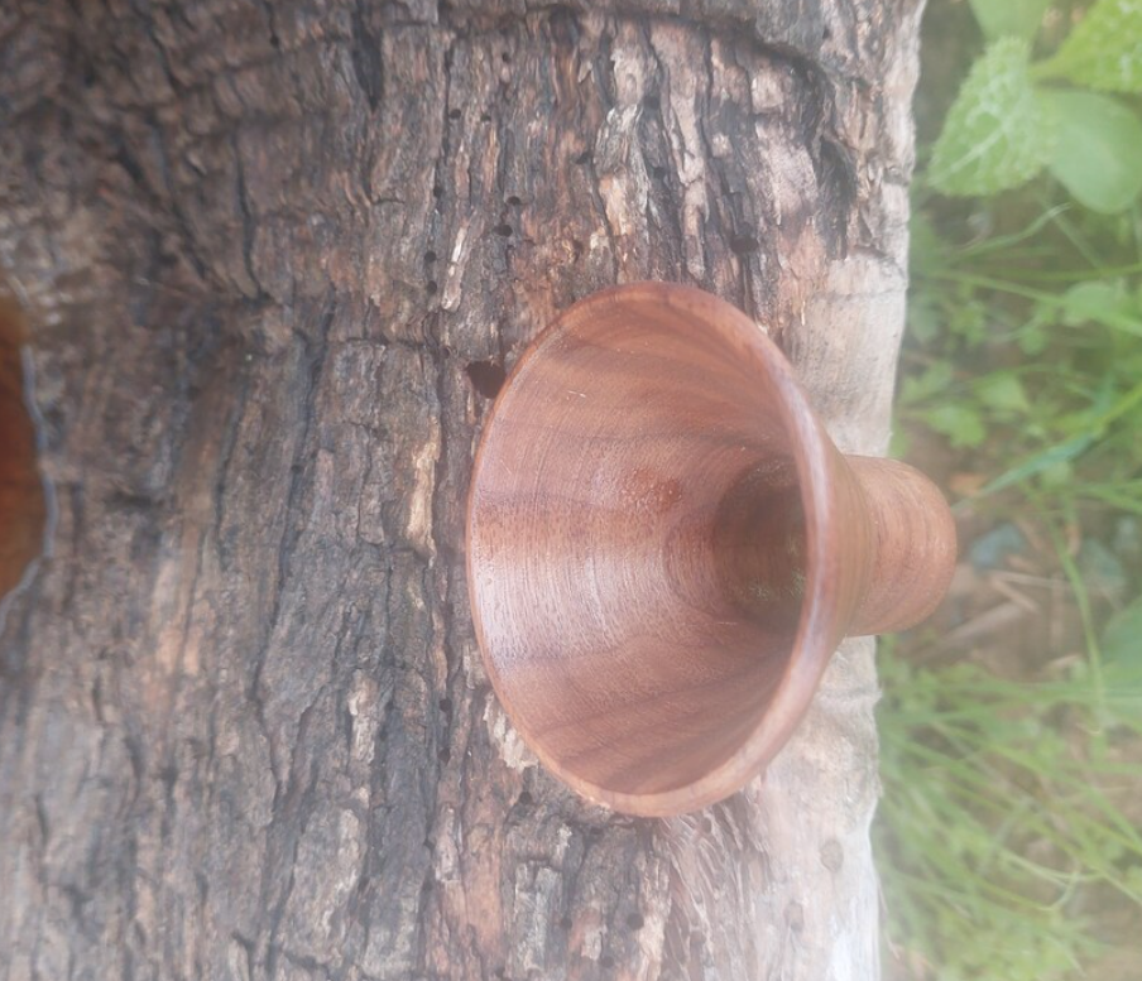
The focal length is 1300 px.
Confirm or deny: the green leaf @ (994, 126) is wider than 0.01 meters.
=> yes
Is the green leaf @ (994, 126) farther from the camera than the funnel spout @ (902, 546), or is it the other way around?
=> the green leaf
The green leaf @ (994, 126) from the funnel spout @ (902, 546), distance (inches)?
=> 4.8 inches
